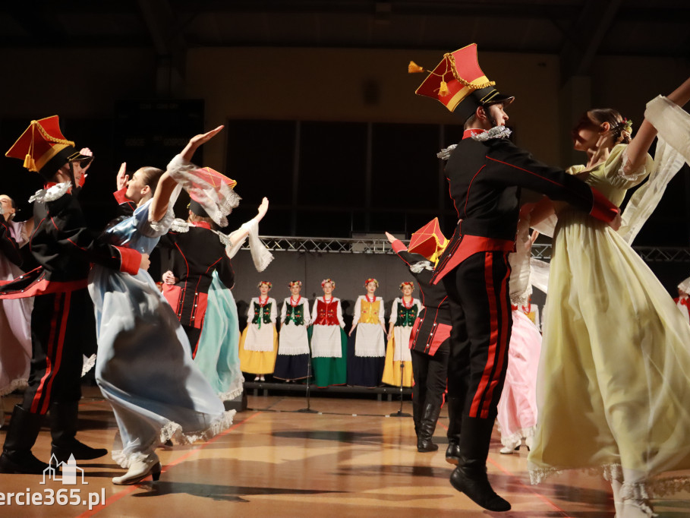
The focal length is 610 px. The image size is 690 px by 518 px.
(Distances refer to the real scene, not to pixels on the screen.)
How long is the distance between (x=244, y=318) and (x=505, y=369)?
7.32m

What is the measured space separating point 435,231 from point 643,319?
2491 mm

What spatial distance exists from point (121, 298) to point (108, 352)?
0.80 ft

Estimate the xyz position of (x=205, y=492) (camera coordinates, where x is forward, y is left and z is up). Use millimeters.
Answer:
(2768, 633, -1058)

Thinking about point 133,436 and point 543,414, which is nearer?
point 543,414

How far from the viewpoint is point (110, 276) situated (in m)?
2.76

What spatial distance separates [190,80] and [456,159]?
9.17m

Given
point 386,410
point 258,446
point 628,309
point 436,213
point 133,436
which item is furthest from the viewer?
point 436,213

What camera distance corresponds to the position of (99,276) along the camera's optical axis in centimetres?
278

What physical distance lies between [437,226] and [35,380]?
2.88m

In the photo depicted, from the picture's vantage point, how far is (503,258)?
2330 millimetres

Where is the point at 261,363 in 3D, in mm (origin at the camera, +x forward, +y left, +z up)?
(8743, 1194, -1491)

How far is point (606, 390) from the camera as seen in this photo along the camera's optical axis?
81.3 inches

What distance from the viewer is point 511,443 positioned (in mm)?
4170

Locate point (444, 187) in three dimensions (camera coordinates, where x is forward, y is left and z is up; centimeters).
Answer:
(1056, -170, 123)

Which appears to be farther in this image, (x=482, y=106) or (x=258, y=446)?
(x=258, y=446)

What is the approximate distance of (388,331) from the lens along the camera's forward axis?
9115mm

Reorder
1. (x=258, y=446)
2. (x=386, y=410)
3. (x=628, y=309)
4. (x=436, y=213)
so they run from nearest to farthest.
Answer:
(x=628, y=309)
(x=258, y=446)
(x=386, y=410)
(x=436, y=213)

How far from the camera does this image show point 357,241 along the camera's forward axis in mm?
8985

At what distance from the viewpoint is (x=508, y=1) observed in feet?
31.6

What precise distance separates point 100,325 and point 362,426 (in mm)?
3551

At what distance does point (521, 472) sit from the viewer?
12.0 feet

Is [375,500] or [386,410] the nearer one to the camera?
[375,500]
